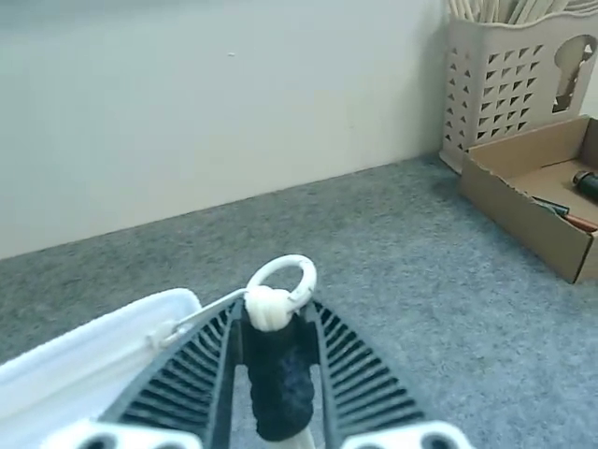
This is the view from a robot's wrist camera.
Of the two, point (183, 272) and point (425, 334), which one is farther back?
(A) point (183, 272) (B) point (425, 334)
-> (A)
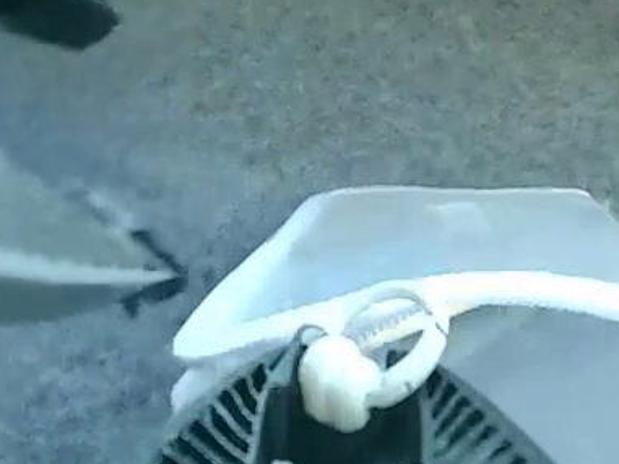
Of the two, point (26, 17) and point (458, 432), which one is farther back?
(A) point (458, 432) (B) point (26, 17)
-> (B)
